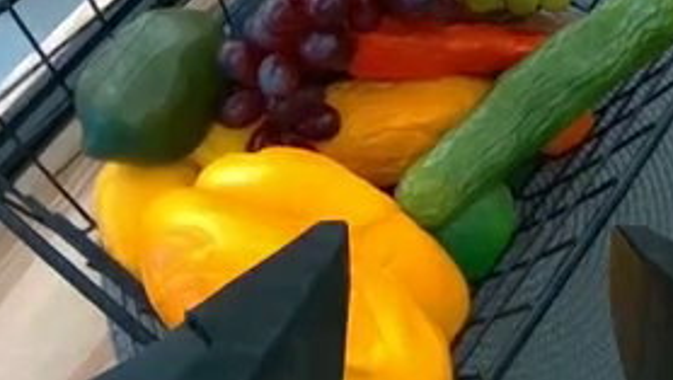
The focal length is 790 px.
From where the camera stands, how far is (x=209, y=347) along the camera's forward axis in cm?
7.2

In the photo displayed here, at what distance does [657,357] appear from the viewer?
0.09 metres

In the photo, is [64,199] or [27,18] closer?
[64,199]

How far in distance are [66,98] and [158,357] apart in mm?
360

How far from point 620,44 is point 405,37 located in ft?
0.30

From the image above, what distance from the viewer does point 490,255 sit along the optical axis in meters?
0.34

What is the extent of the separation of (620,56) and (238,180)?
0.536 feet

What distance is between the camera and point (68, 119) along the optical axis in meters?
0.41

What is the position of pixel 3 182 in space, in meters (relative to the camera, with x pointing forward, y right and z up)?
(0.382, -0.153, 0.004)

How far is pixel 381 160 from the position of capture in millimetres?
346

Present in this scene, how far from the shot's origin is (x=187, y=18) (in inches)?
13.40

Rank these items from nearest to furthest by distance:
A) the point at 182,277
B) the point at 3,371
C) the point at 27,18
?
the point at 182,277
the point at 3,371
the point at 27,18

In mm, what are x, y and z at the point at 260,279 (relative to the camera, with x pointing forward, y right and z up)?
(87, -8, -9)

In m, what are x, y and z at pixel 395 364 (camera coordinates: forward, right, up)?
(0.237, 0.018, -0.051)

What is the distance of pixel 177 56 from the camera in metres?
0.33

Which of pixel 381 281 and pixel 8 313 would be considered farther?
pixel 8 313

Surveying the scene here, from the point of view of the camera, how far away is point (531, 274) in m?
0.38

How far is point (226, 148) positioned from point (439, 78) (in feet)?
0.33

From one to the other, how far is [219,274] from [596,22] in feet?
0.61

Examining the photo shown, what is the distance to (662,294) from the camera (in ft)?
0.28

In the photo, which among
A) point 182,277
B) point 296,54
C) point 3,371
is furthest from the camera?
point 3,371

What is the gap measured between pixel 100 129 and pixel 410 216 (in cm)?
13.3

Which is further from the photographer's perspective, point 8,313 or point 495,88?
point 8,313
